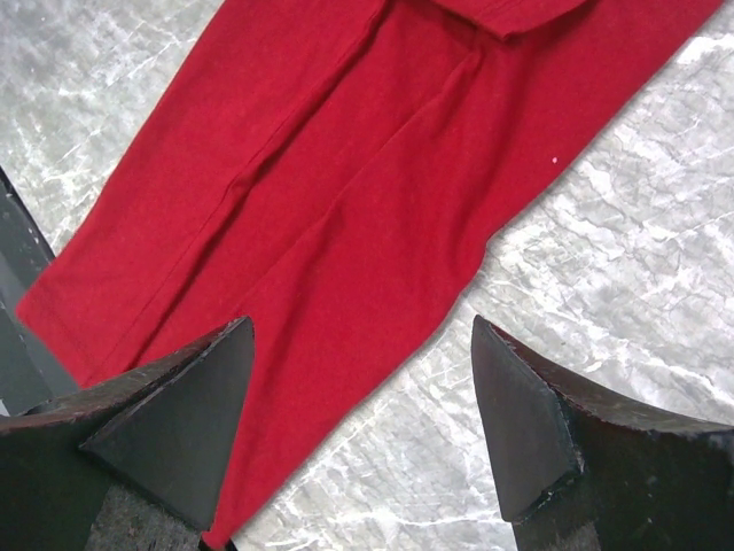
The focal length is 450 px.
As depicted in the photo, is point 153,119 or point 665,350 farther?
point 153,119

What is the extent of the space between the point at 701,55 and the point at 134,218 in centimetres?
38.9

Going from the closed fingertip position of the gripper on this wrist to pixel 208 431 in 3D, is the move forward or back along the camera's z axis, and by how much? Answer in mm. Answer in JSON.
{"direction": "back", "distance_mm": 39}

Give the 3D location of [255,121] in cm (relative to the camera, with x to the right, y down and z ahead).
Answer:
(-8.6, -10.8, 32.0)

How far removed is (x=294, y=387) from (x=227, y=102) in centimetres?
20.9

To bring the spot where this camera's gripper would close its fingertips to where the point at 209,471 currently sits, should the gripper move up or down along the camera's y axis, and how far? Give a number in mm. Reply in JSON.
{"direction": "down", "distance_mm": 31}

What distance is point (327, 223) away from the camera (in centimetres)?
30.4

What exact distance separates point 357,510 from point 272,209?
0.699 ft

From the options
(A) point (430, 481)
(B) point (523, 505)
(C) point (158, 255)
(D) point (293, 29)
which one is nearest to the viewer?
(B) point (523, 505)

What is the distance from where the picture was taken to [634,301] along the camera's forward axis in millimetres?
255

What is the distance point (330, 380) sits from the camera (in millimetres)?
302

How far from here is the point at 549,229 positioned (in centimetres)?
26.8

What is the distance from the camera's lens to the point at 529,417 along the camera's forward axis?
0.091m

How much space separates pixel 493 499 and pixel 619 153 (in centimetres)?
22.0

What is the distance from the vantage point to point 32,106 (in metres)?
0.389

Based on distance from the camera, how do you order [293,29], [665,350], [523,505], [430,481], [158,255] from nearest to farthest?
[523,505]
[665,350]
[430,481]
[293,29]
[158,255]

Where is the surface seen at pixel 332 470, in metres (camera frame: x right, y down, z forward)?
(-0.030, 0.134, 0.307)

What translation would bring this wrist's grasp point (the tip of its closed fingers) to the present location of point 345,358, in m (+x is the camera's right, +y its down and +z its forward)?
(-0.015, 0.038, 0.150)

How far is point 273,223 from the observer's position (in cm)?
31.6

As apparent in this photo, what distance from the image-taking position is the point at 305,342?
0.308 m

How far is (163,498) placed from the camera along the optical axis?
0.088m

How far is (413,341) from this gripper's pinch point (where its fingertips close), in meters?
0.141

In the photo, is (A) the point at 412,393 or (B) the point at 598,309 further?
(A) the point at 412,393

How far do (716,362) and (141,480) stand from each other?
0.281m

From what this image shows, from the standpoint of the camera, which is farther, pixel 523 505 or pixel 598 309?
pixel 598 309

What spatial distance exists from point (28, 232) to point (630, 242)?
46.7cm

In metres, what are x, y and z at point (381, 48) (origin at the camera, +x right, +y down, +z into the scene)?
(0.003, -0.147, 0.294)
